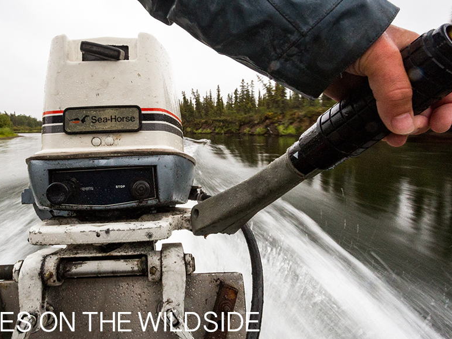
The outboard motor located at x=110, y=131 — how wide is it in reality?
around 33.3 centimetres
